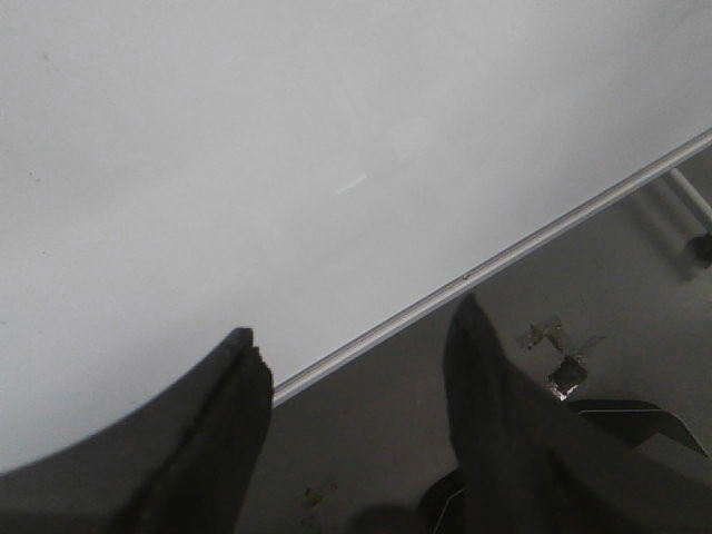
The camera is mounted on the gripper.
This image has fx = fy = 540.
I'd like to know the distance between the spot at <596, 27> and the spot at <61, 343>.
[A] 15.0in [B] 29.3in
=> [A]
For this image, is the camera closer to the spot at <61, 343> or not, when compared with the spot at <682, 210>?
[A] No [B] Yes
=> [B]
For this image, determine the depth of the spot at <51, 180>.
[A] 21.1in [B] 10.4in
=> [B]
Work out how far the spot at <318, 247> is from the camera's viewpoint.
[A] 14.0in [B] 8.9in [C] 22.0in [D] 5.6in
=> [A]
How far away does the spot at <336, 309> sit from the point where this was shot?
[A] 6.6in [B] 10.1in [C] 15.4in
=> [C]
